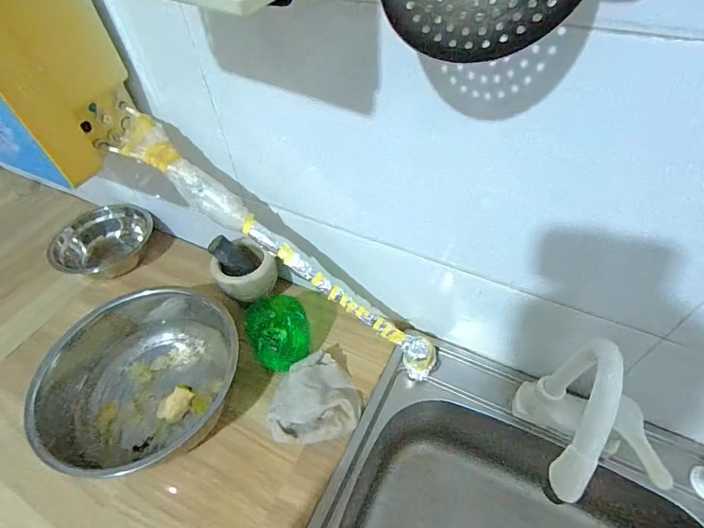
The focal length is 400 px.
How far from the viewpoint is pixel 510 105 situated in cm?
35.2

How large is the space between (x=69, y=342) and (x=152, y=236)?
11.65 inches

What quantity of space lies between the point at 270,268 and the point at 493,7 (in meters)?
0.521

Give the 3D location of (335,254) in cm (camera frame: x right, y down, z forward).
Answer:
(-2.9, -1.6, 68.6)

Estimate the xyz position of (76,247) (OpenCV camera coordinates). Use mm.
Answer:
(-582, -34, 834)

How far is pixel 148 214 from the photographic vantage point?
0.817m

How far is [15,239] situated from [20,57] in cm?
82.7

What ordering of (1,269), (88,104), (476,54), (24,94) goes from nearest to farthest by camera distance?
(476,54) < (24,94) < (88,104) < (1,269)

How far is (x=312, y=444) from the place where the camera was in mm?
579

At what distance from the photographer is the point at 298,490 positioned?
0.548 meters

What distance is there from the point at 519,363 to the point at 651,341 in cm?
17.7

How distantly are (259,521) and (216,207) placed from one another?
426 mm

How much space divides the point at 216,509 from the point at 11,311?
0.622 m

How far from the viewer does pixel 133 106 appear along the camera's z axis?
0.578 meters

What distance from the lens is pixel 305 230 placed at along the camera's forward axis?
0.666 m

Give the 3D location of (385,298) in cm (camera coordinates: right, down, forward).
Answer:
(5.7, 6.0, 69.2)

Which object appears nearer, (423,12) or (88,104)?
(423,12)

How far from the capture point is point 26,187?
3.487ft

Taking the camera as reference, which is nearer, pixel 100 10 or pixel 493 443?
pixel 100 10

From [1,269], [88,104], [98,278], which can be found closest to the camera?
[88,104]

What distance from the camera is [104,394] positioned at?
0.634 meters

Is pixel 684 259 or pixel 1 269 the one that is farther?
pixel 1 269

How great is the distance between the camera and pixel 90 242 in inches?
33.43
